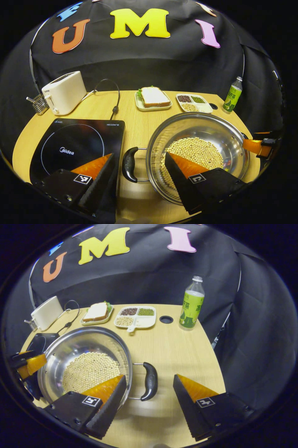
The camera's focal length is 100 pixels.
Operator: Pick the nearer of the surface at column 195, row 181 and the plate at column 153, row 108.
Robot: In the depth comparison of the surface at column 195, row 181 and the plate at column 153, row 108, the closer one is the surface at column 195, row 181.
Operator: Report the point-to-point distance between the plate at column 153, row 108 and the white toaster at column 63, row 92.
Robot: The plate at column 153, row 108 and the white toaster at column 63, row 92 are 368 millimetres apart.
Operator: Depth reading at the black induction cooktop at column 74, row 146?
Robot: From the viewpoint of this photo, the black induction cooktop at column 74, row 146 is 167 millimetres away.
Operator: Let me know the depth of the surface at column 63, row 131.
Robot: The image puts the surface at column 63, row 131 at a depth of 195 millimetres.
